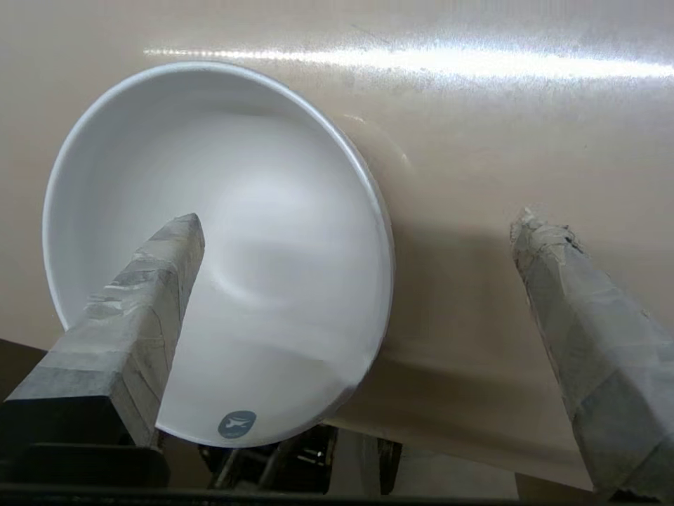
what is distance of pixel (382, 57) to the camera 16.6 centimetres
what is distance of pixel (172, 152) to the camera 16.2 centimetres
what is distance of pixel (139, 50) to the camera 18.8 centimetres
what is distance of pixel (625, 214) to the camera 15.7 centimetres
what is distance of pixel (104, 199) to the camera 15.7 centimetres
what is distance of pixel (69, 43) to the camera 19.5 centimetres
